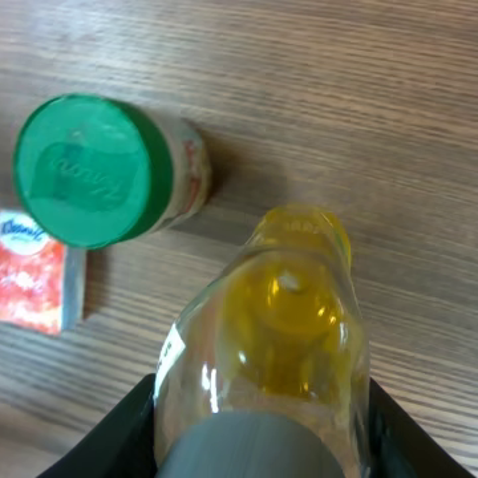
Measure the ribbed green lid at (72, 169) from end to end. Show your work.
True size ≈ 6.9 cm
Edge pixels: (15, 161), (171, 183)
Apparent size = √((171 - 15)² + (183 - 161)²) = 158 px
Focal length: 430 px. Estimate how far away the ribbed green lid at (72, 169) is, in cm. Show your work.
Depth = focal length × true size / apparent size = 430 × 6.9 / 158 = 18.8 cm
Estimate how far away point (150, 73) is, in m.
0.25
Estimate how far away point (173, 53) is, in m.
0.25
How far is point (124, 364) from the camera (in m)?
0.29
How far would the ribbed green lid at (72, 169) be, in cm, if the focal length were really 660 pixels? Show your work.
Depth = focal length × true size / apparent size = 660 × 6.9 / 158 = 28.8 cm
